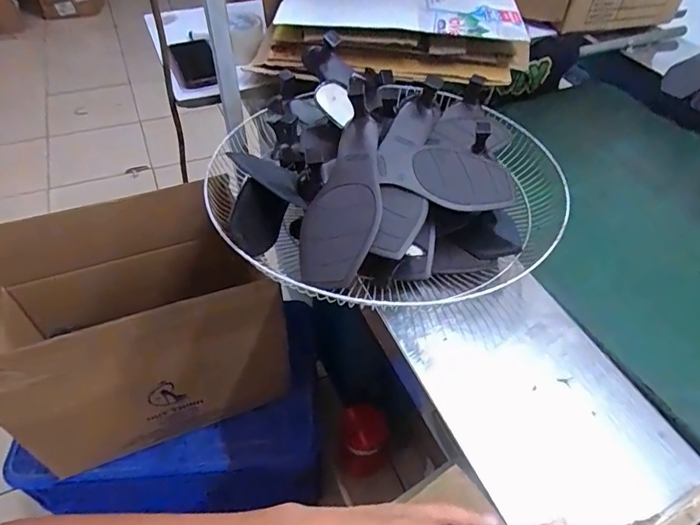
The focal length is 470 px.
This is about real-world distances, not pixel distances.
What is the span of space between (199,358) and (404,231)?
0.47m

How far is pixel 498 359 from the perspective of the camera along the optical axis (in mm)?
490

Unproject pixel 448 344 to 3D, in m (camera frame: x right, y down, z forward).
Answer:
(0.105, 0.087, 0.503)

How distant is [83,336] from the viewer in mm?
662

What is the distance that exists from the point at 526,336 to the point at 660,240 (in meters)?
0.36

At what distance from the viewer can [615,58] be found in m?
1.03

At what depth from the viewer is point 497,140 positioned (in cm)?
62.2

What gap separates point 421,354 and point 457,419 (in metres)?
0.07

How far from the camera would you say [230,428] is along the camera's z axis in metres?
0.96

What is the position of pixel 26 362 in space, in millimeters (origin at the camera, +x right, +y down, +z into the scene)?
(-447, 138, 652)

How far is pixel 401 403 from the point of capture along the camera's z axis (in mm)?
1068

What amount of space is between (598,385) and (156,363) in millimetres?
628

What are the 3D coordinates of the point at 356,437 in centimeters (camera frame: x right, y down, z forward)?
(1.5, 39.2, 106.1)

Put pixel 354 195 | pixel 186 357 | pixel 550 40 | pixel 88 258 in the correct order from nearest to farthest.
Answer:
1. pixel 354 195
2. pixel 186 357
3. pixel 88 258
4. pixel 550 40

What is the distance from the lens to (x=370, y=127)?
0.56m

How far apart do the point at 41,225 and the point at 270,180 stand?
1.766 ft

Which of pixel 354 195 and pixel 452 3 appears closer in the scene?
pixel 354 195

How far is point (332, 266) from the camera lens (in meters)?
0.49

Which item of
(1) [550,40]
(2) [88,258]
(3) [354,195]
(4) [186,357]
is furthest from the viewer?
(1) [550,40]

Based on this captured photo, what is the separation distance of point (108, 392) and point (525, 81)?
0.97 m

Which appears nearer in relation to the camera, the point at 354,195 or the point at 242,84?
the point at 354,195

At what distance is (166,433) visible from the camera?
901 millimetres

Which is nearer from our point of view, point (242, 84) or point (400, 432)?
point (242, 84)
